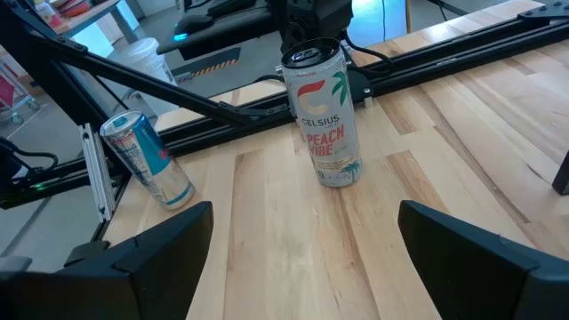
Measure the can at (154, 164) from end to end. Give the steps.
Physical span ≈ 13.9 cm
Edge pixels: (114, 115), (185, 202)
Apparent span = √((185 − 114)² + (202 − 115)²) = 112 px
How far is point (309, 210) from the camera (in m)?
0.327
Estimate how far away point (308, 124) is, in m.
0.281
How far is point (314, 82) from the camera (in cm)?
24.7
